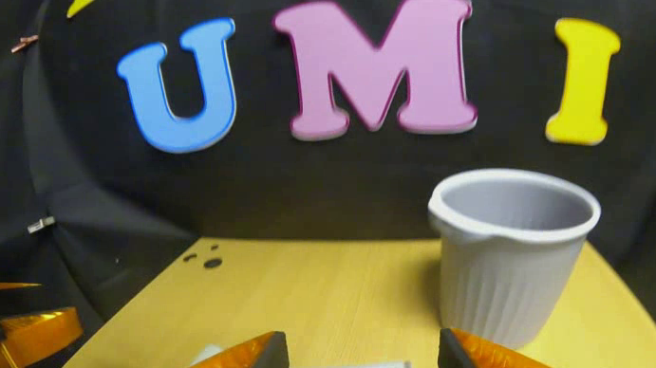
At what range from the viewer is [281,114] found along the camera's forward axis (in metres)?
0.603

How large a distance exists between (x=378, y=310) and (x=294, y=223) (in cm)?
32.7

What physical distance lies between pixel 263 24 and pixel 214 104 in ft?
0.720

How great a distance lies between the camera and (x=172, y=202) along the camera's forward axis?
0.754 meters

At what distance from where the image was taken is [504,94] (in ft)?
1.601

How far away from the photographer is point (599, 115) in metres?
0.431

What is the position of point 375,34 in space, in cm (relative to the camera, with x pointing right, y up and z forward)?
(7.9, 31.2, 48.9)

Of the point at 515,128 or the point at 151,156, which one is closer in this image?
the point at 515,128

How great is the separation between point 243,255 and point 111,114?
553 millimetres

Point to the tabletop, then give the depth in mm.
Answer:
(319, 284), 571 mm

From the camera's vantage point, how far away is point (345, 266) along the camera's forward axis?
2.043ft

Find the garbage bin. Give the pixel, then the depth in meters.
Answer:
(515,254), 0.262 meters

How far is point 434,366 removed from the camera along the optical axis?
0.330 metres

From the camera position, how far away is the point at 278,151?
645 millimetres

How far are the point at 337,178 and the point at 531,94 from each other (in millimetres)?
452

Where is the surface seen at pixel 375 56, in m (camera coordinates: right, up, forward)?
(0.081, 0.269, 0.511)

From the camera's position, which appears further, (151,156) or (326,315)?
(151,156)

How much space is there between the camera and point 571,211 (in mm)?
313

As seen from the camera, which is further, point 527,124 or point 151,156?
point 151,156
